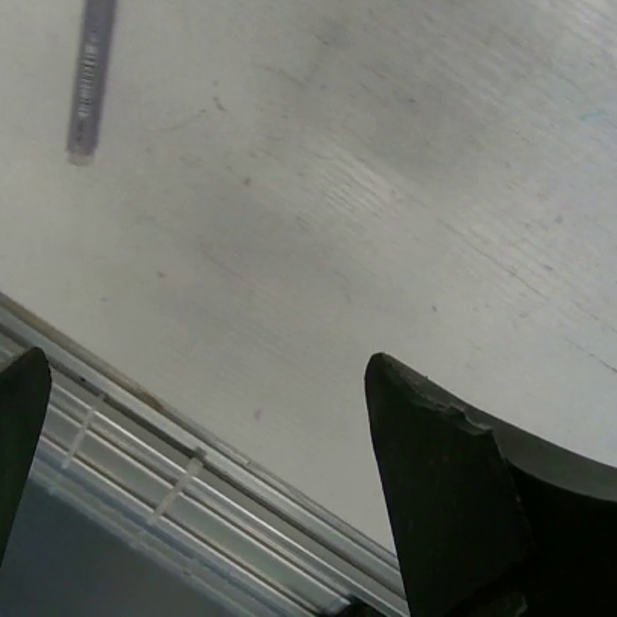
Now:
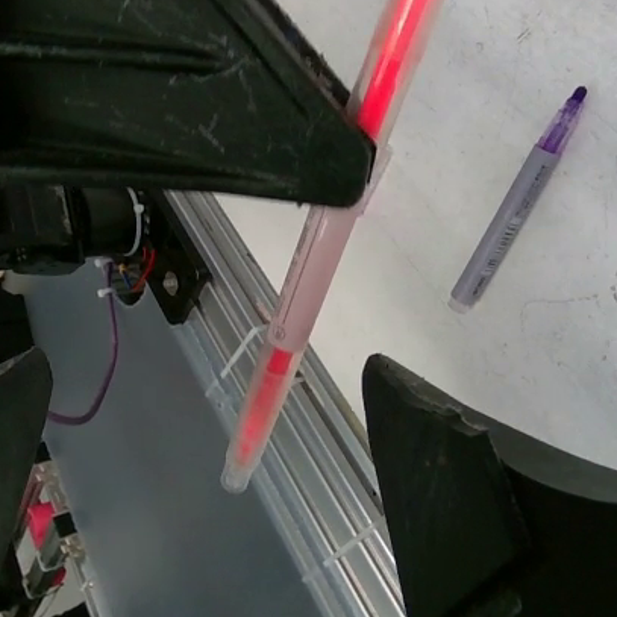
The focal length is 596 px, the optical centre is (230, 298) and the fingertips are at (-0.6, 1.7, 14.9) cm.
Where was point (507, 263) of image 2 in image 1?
[111, 100]
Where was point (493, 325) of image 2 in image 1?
[125, 170]
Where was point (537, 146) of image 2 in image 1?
out of view
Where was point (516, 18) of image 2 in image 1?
out of view
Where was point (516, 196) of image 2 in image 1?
[83, 22]
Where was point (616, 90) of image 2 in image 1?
out of view
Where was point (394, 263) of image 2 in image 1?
[7, 137]
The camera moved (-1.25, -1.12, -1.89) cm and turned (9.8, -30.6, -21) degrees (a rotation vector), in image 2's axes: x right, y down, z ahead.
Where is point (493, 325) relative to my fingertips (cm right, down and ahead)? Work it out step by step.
In image 1: (125, 170)
Lens distortion: small
Corrected for the turn = (125, 170) rotated by (-9.8, 30.6, 21) degrees = (484, 300)
Disparity in y = 300 - 325 = -25 px
Pixels from centre = 300 - 298 = 2 px
Depth = (focal length * move down - pixels from centre * move ahead) / disparity = (596 * (-1.12) - 2 * (-1.89)) / (-25) = (-667.52 - (-3.78)) / (-25) = -663.74 / (-25) = 26.5 cm
Right of the camera = (x - centre x) * depth / focal length = (493 - 230) * 26.5 / 596 = 11.7 cm
Down from the camera = (y - centre y) * depth / focal length = (325 - 298) * 26.5 / 596 = 1.2 cm
Offset = (right, down, depth) - fingertips = (11.7, 1.2, 26.5) - (-0.6, 1.7, 14.9) = (12.3, -0.5, 11.6) cm
If I closed now, would that point be between the fingertips? no
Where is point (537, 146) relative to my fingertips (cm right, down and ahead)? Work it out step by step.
In image 1: out of view, so can't triangulate
Depth by eye ~ 23.7 cm
Right of the camera = (x - centre x) * depth / focal length = (537 - 230) * 23.7 / 596 = 12.2 cm
Down from the camera = (y - centre y) * depth / focal length = (146 - 298) * 23.7 / 596 = -6.0 cm
Offset = (right, down, depth) - fingertips = (12.2, -6.0, 23.7) - (-0.6, 1.7, 14.9) = (12.8, -7.7, 8.8) cm
If I closed now, would that point be between the fingertips? no
